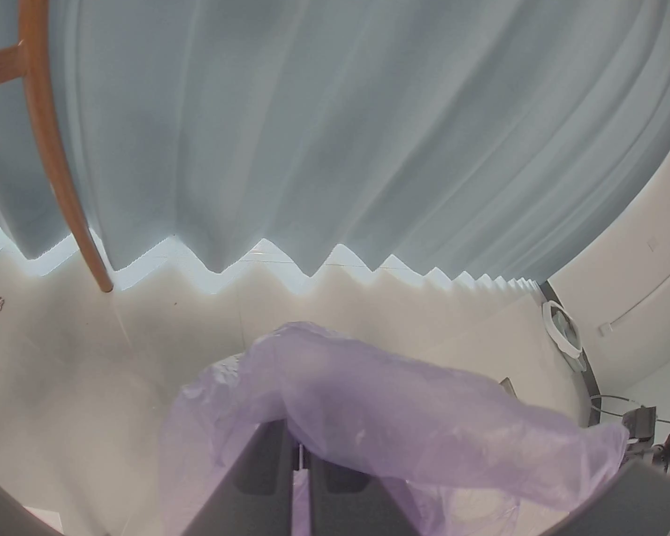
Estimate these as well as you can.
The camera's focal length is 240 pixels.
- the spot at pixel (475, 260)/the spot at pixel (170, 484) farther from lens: the spot at pixel (475, 260)
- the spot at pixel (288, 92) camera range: 0.250 metres
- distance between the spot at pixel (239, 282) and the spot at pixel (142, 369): 0.254 metres
